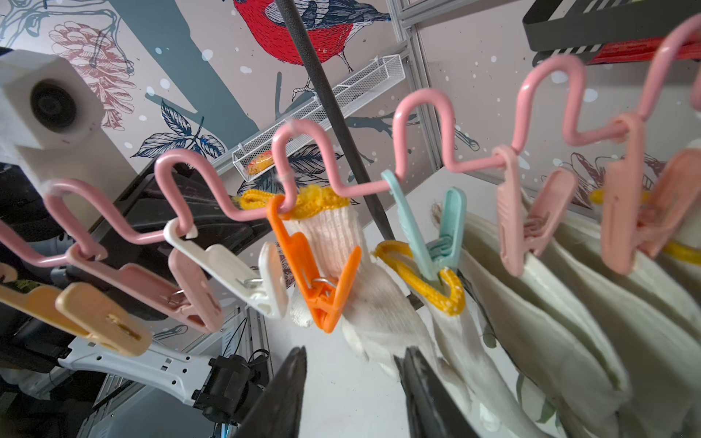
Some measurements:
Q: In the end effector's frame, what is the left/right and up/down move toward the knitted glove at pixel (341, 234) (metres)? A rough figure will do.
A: left 0.01, then up 0.03
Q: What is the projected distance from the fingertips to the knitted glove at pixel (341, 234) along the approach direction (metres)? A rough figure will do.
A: 0.04
